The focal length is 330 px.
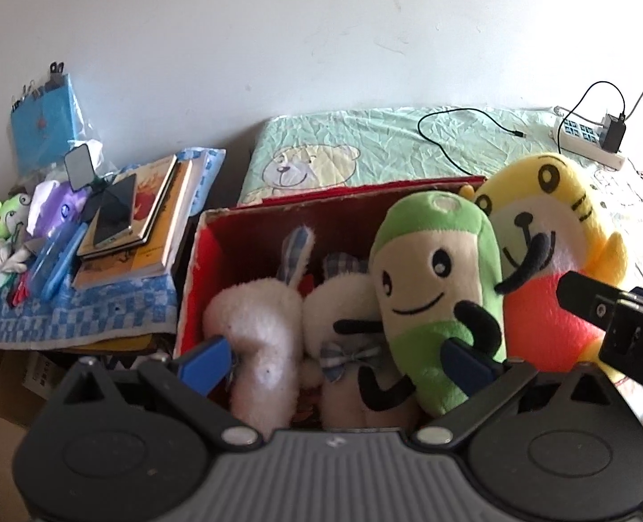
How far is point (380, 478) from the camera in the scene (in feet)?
0.16

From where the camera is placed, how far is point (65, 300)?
396mm

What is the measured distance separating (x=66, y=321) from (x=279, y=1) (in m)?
0.62

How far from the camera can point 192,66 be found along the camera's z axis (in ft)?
1.75

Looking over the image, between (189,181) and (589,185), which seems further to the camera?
(189,181)

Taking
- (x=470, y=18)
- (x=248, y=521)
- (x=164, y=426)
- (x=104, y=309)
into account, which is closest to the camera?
(x=248, y=521)

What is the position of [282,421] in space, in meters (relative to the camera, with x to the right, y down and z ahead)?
(-0.024, 0.095, 0.179)

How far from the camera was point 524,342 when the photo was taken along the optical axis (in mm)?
173

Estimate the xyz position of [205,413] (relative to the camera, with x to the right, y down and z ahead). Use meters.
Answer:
(-0.027, 0.035, 0.067)

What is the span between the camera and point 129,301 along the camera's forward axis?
15.17 inches

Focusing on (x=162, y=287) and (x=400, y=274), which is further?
(x=162, y=287)

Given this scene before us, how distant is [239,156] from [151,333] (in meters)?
0.47

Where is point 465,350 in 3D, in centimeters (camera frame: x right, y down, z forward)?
(5.2, 3.3, 11.0)

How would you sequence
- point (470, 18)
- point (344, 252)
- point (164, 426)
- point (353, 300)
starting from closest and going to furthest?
1. point (164, 426)
2. point (353, 300)
3. point (344, 252)
4. point (470, 18)

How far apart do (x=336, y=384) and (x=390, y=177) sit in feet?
1.12

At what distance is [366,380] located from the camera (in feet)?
0.59

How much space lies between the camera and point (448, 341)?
12.3 centimetres

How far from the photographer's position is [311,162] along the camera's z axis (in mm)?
512

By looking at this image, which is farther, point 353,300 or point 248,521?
point 353,300

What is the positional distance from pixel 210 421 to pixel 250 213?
20.6cm

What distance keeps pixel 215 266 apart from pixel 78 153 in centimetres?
51.3

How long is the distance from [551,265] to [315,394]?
0.591ft

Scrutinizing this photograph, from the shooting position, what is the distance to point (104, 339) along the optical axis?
0.36m
